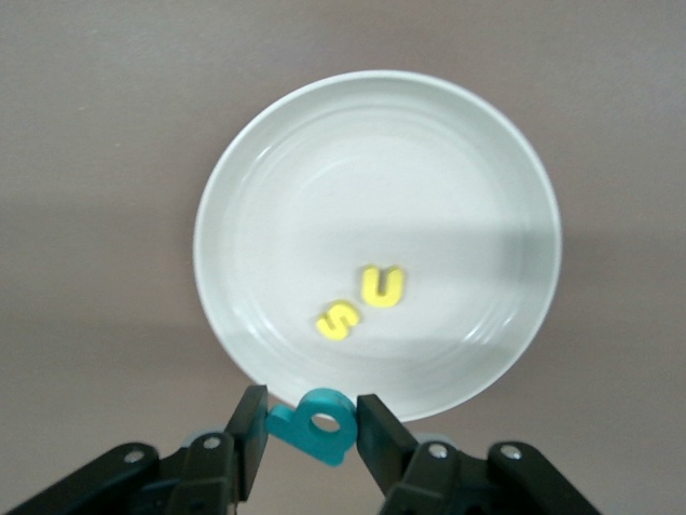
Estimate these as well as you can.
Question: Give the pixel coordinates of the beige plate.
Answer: (x=375, y=160)

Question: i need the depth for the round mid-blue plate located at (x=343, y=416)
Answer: I'd need a view that shows the round mid-blue plate, and this one doesn't.

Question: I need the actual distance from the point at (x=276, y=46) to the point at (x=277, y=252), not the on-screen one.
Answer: 0.112 metres

